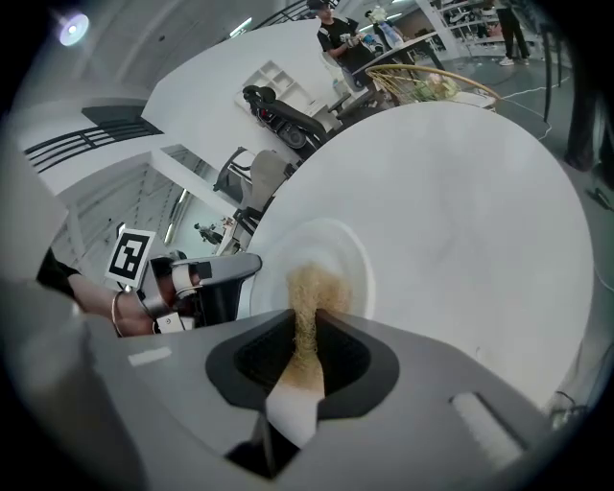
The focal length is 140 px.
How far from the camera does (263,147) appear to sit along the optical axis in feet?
8.270

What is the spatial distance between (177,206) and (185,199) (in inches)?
15.78

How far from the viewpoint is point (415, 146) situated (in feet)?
0.457

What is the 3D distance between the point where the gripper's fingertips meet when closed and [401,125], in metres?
0.279

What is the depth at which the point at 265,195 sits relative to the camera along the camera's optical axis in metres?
1.078

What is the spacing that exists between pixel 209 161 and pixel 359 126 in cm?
333.8

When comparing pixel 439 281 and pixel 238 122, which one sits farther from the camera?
pixel 238 122

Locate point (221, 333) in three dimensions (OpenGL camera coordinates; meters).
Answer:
(-0.044, -0.049, -0.061)

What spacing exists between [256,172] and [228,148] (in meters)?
2.224

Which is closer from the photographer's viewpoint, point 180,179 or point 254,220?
point 254,220

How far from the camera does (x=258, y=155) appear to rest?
3.071 feet

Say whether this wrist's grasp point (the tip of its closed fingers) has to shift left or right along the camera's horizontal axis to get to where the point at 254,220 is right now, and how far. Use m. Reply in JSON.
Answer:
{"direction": "left", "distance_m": 0.412}

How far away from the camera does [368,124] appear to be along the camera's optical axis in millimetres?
222

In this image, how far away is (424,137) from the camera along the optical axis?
131mm

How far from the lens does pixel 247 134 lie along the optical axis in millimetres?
2311

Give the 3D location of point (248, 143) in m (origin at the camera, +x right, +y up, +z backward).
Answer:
(-1.129, 1.864, -2.424)

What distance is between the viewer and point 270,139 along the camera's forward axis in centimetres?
244.7

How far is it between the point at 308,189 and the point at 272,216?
0.121m

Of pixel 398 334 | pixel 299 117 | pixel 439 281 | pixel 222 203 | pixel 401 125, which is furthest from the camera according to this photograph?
pixel 222 203

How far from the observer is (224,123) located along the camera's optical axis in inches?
81.70

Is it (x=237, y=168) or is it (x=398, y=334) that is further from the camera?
(x=237, y=168)

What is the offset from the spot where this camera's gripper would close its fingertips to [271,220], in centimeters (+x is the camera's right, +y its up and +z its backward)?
(-8.1, 10.1, -25.3)

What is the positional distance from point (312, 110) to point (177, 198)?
4.238 metres

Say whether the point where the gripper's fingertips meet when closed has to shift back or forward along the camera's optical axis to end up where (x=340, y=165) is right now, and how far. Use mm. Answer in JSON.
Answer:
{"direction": "forward", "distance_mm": 142}

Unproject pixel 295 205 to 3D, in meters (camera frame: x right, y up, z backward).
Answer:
(-0.026, 0.074, -0.316)

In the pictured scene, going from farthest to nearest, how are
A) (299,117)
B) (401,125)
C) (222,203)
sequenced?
(222,203) > (299,117) > (401,125)

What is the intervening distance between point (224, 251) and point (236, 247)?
8.09 inches
